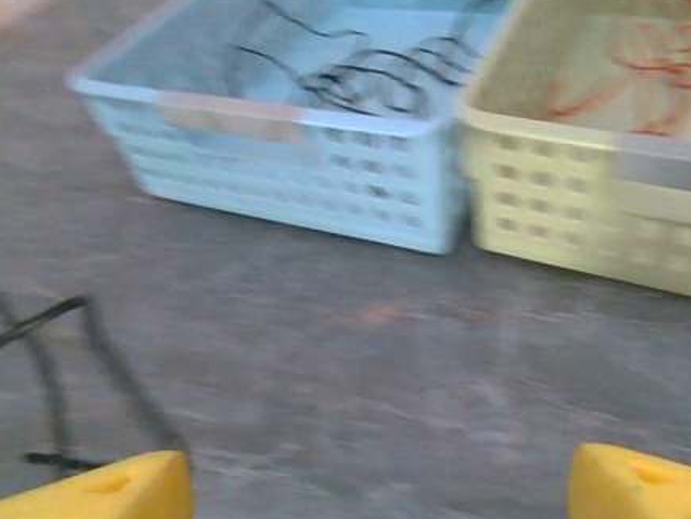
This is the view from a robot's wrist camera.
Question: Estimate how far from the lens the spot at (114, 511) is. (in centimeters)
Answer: Approx. 7cm.

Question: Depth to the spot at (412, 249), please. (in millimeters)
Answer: Approx. 315mm.

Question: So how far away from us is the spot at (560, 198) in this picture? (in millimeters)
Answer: Approx. 252mm.

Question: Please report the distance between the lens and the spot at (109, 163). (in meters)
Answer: Approx. 0.42m.

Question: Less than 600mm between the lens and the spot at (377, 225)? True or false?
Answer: True.

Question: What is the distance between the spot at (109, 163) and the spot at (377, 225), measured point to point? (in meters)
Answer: Approx. 0.21m.

